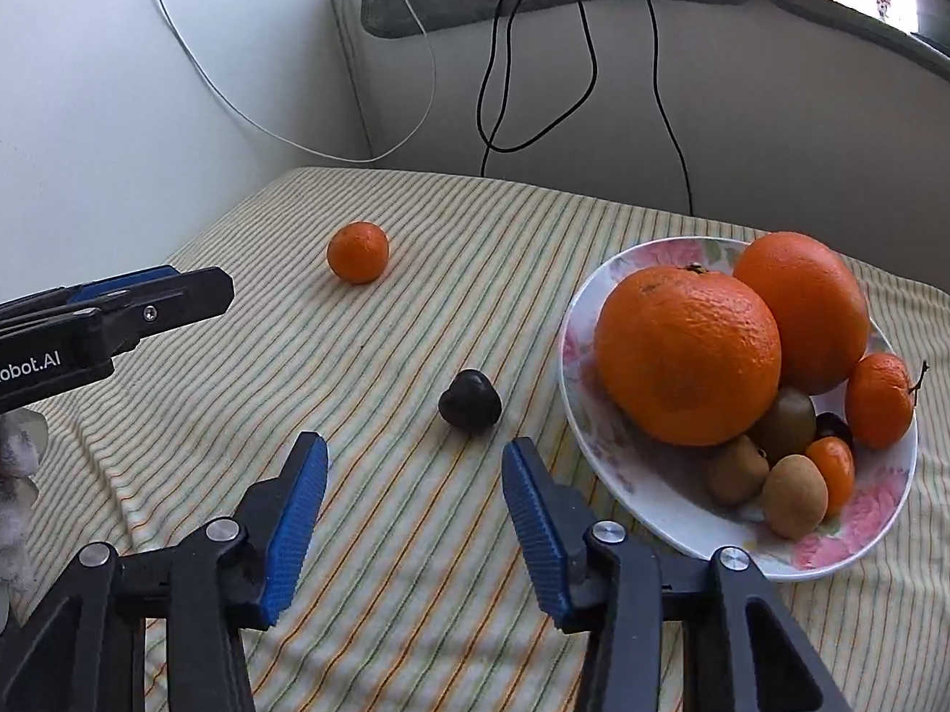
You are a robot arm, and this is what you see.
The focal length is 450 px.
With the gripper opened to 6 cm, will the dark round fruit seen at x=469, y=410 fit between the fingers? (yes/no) yes
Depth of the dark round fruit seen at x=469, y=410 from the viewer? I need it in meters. 0.175
